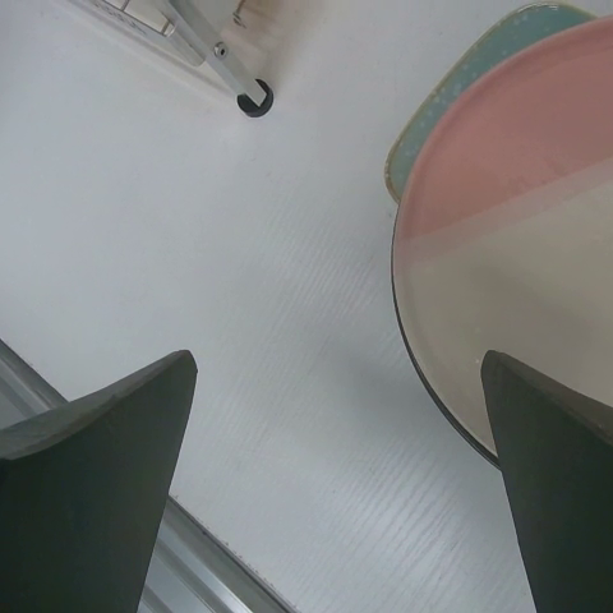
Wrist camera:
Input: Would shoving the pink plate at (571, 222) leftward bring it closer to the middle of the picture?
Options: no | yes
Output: yes
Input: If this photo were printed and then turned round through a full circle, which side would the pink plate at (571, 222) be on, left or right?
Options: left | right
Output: right
